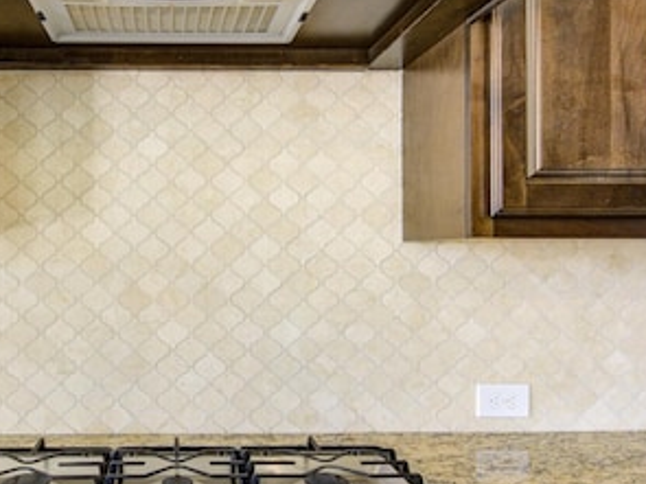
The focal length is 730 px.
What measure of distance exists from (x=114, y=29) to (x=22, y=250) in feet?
1.72

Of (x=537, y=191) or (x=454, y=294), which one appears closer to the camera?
(x=537, y=191)

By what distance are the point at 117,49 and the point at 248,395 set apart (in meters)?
0.82

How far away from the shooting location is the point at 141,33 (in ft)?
4.71

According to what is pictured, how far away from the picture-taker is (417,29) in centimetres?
140

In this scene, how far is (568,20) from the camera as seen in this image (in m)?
1.32

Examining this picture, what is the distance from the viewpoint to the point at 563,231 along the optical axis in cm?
137

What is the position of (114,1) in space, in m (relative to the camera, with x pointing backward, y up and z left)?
(-1.23, 0.42, 0.36)

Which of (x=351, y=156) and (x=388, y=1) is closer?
(x=388, y=1)

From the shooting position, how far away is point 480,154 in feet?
4.34

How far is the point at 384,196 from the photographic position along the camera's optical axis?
1696 millimetres

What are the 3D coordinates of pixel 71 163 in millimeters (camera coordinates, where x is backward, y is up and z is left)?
(-1545, 176, 559)

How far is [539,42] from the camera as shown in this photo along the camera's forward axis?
1314 millimetres

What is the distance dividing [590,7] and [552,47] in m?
0.09

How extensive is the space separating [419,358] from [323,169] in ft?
1.56

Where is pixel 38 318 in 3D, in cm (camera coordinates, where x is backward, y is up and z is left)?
(-153, -17, 63)

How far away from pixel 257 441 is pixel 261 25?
0.88 m

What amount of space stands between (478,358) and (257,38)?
86cm

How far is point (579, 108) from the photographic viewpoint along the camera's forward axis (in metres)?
1.33

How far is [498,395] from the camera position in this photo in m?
1.75

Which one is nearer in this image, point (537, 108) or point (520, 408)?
point (537, 108)
